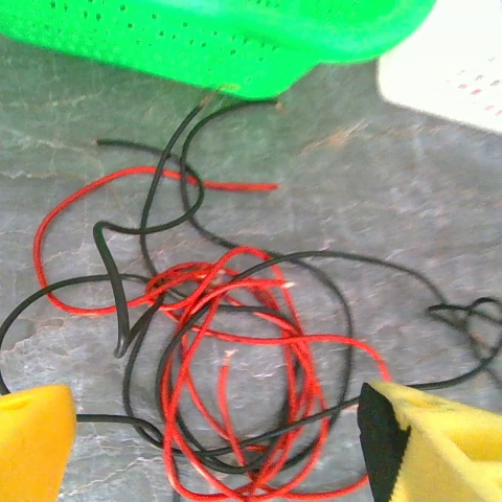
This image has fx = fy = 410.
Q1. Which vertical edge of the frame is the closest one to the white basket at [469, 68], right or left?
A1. Right

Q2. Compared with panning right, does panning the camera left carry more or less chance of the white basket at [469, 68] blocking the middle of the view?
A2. Less

